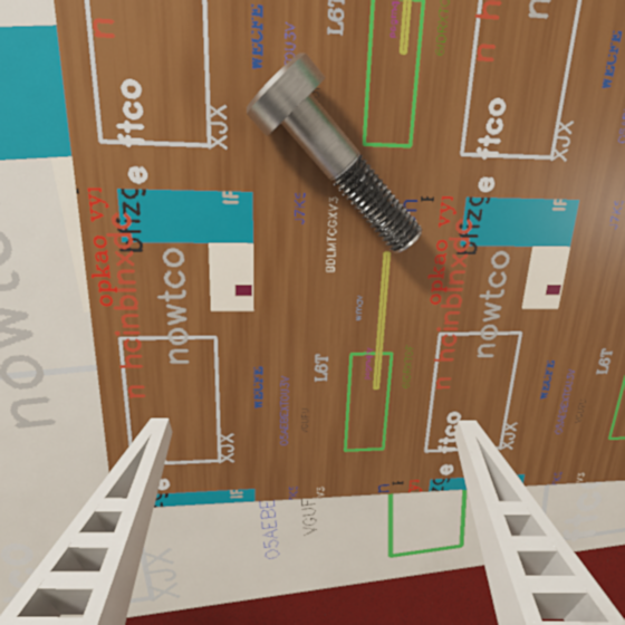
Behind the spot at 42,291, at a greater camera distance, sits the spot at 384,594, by 47.7 inches.
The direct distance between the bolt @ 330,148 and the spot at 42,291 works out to 6.7 inches.
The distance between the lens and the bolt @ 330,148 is 8.8 inches.
